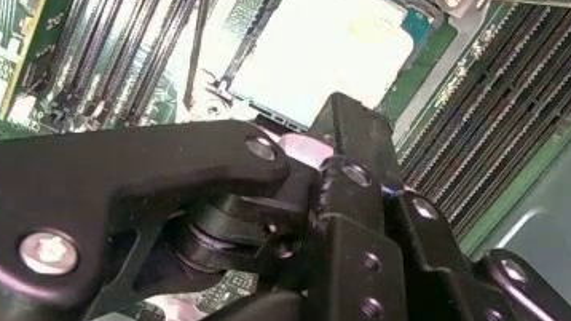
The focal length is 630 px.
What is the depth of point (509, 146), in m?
0.225
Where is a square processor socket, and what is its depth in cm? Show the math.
Location: (334, 35)
Edge pixels: (269, 20), (387, 90)
Size in the image = √((387 - 269)² + (90 - 20)²) = 137 px
Physical size ≈ 4.4 cm
Distance from the camera = focal length · physical size / size in the image = 630 · 4.4 / 137 = 20.2 cm
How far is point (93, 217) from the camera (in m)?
0.079
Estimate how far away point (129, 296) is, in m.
0.102
